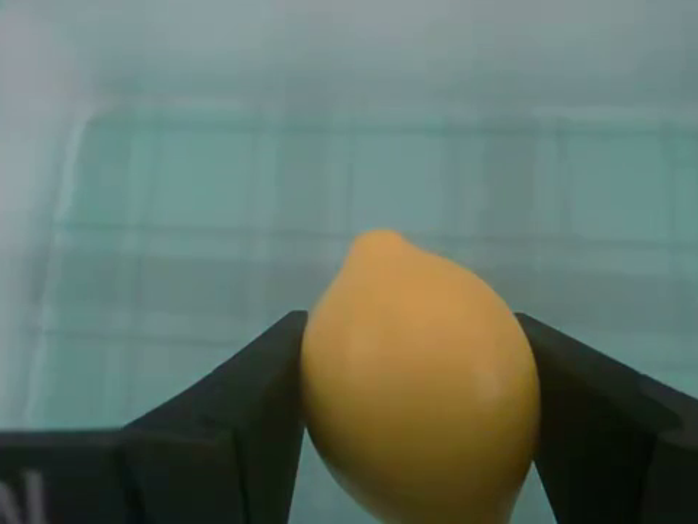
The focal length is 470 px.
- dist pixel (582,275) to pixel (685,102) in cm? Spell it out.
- seven centimetres
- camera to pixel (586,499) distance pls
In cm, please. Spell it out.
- seven centimetres
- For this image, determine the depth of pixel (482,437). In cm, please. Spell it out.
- seven centimetres
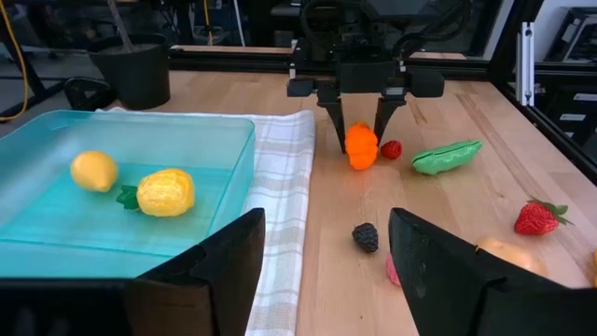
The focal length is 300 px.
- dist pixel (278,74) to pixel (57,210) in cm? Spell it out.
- forty-five centimetres
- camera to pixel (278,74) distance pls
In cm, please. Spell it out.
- sixty-three centimetres
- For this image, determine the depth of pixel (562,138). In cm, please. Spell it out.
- forty-four centimetres
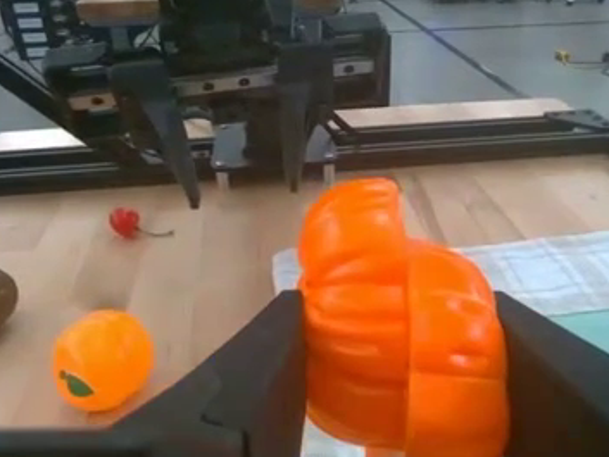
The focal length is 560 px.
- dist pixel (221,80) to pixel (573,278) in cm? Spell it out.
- twenty-eight centimetres
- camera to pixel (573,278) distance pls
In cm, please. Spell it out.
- forty centimetres
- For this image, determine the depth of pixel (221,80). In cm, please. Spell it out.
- thirty-two centimetres
